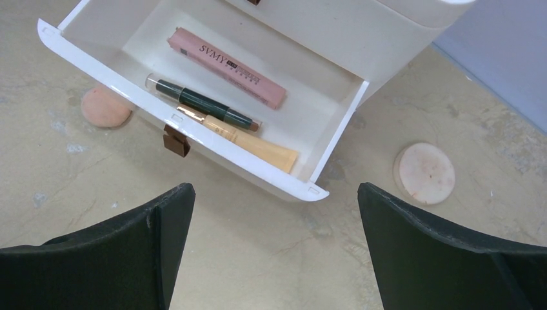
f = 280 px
The nearer to the camera, of the spot at pixel 116,18 and the spot at pixel 40,73, is the spot at pixel 116,18.
The nearer to the camera, of the spot at pixel 138,72 and the spot at pixel 422,278, is the spot at pixel 422,278.
The nearer to the camera, of the spot at pixel 0,161 and the spot at pixel 184,135, is the spot at pixel 184,135.
